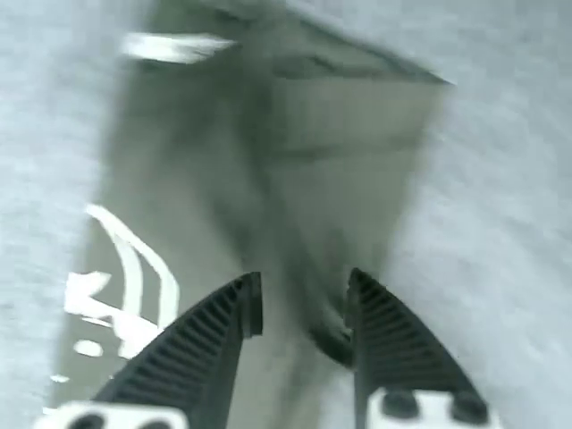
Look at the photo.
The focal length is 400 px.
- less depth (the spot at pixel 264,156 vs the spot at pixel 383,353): The spot at pixel 383,353.
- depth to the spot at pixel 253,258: 21 cm.
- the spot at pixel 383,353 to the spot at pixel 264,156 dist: 13 cm.
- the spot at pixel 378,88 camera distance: 19 cm.
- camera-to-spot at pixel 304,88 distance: 19 cm.
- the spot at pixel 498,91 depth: 18 cm.
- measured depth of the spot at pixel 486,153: 19 cm.
